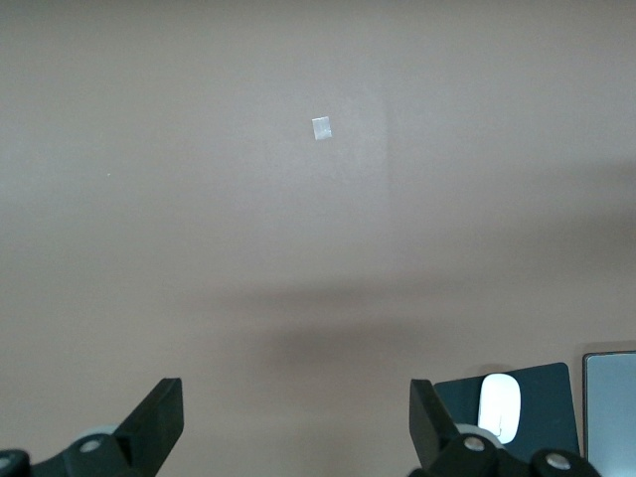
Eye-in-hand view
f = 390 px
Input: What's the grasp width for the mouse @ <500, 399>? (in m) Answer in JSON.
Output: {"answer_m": 0.060}
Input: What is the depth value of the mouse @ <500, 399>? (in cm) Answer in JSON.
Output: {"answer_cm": 55.9}
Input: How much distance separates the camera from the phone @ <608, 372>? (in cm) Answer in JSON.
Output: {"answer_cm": 55.6}
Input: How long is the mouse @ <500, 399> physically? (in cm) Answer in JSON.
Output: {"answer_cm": 9.2}
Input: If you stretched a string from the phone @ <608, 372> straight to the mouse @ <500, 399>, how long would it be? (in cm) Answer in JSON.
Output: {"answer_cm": 16.2}
